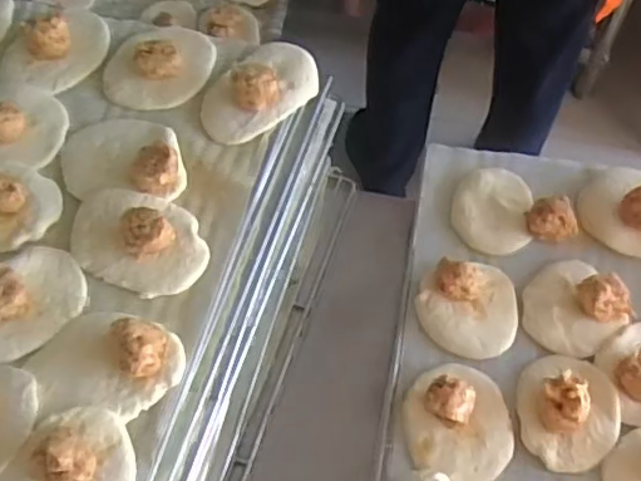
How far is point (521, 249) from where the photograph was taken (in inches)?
25.47

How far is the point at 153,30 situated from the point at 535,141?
0.90 meters

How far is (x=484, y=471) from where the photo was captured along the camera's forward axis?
1.799 ft

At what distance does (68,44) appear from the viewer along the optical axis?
0.67 metres

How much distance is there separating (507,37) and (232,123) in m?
0.79

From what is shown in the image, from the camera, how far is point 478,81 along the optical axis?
59.00 inches

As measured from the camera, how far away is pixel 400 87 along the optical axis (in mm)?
1292

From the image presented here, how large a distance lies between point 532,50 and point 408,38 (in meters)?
0.21

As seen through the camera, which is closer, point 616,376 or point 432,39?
point 616,376

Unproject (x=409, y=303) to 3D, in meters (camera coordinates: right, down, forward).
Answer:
(0.077, 0.054, 0.628)

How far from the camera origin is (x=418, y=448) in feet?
1.83

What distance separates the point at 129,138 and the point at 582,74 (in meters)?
1.39

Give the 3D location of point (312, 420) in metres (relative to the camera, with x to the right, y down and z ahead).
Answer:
(-0.007, 0.163, 0.656)

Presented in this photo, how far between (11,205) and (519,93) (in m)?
0.98

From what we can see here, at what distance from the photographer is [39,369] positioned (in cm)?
51.5

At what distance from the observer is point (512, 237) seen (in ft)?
2.13

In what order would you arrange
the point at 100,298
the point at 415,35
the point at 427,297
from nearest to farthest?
the point at 100,298
the point at 427,297
the point at 415,35

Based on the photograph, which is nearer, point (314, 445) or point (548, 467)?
point (548, 467)

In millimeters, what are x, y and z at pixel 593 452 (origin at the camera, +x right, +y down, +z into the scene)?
(210, 163, 555)

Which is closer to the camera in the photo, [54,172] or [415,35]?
[54,172]

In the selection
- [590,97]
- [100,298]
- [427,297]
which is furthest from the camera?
[590,97]

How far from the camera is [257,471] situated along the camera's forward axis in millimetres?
624

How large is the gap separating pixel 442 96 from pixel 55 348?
115.5cm
